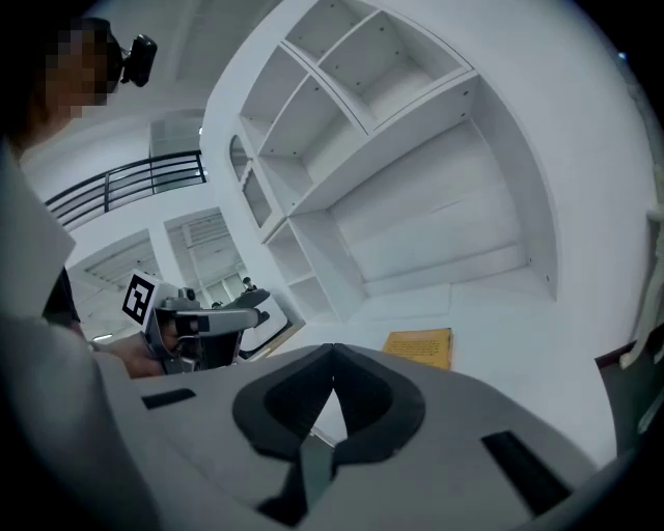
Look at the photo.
Can you see a book? (Y/N) -> Y
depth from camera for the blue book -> blue book not found
